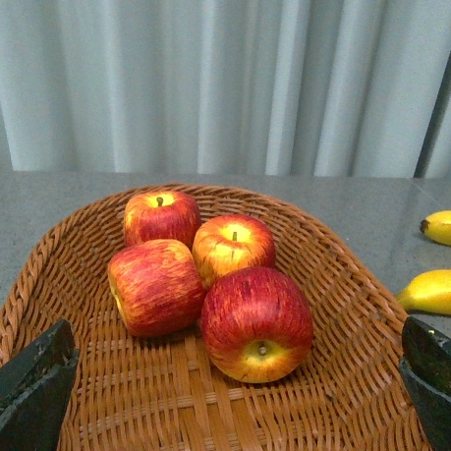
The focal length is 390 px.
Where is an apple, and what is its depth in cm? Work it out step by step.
Position in the image: (255, 321)
Edges: (243, 270), (270, 380)
Apparent span = sqrt((270 - 243)**2 + (380 - 270)**2) = 113 px
Physical span ~ 7.0 cm
Distance from the camera = focal length * physical span / apparent span = 390 * 7.0 / 113 = 24.2 cm
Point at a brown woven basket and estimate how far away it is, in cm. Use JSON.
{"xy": [152, 407], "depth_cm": 24.0}
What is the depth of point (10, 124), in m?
0.593
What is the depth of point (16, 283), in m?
0.260
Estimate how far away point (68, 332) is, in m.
0.094
